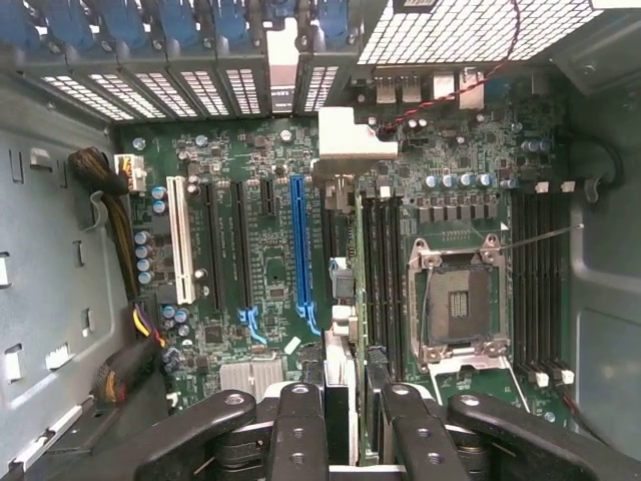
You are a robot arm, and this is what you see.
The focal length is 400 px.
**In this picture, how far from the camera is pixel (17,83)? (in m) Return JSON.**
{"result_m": 0.171}

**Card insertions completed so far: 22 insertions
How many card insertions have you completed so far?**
22 insertions

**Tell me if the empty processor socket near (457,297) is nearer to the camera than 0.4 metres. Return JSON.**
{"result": true}

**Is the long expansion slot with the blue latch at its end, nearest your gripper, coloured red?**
No, that slot is blue.

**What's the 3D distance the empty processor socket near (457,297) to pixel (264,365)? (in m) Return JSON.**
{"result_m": 0.151}

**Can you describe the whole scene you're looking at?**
I'm looking down into an open computer case with a green motherboard inside. The board has several expansion slots, including a blue one and a white one, along with black memory slots on either side of a processor socket. My black gripper reaches in from the bottom, around an upright green card with a metal bracket.

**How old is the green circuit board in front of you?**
I can't tell from the image.

